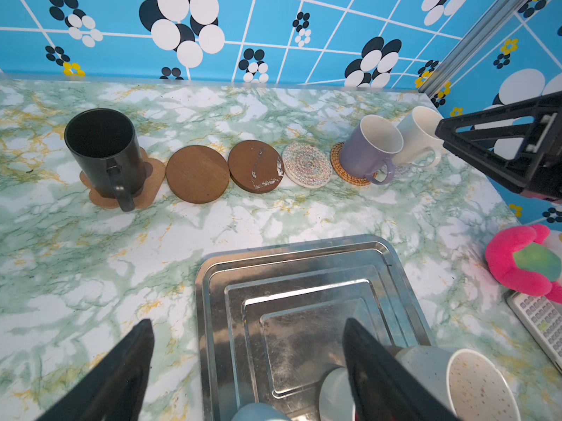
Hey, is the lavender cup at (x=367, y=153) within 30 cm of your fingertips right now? no
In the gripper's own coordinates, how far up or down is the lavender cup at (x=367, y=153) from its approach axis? 4.1 cm down
